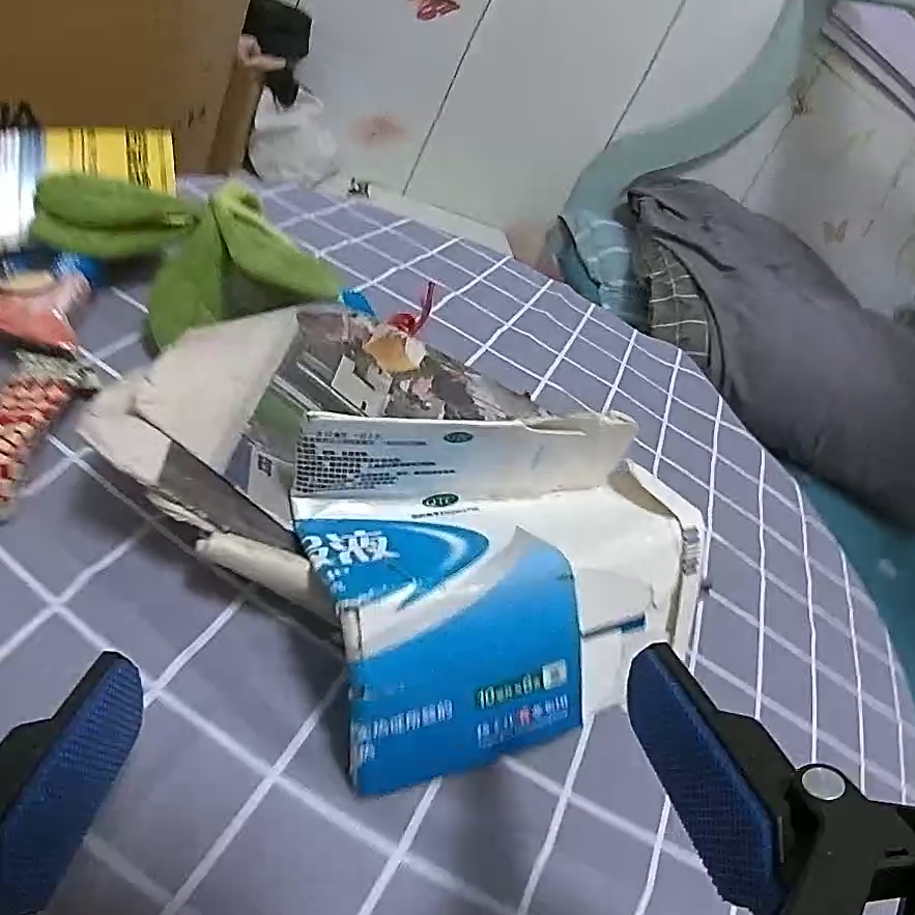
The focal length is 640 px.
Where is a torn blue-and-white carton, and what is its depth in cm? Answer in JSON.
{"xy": [498, 570], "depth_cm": 14.1}
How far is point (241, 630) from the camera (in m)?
0.15
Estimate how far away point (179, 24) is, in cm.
62.5
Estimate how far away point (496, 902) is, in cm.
12.1
